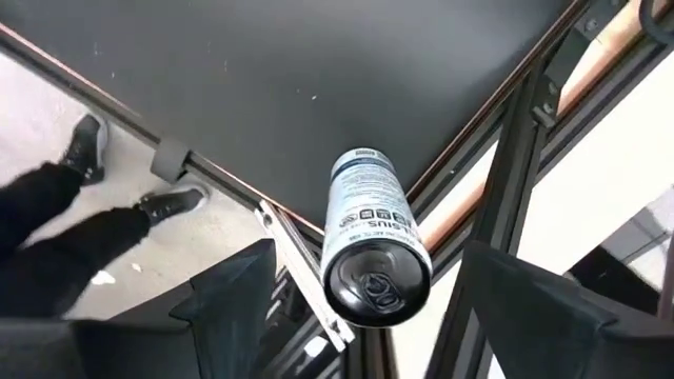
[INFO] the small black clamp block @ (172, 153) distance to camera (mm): 309
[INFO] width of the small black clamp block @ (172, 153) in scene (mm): 28
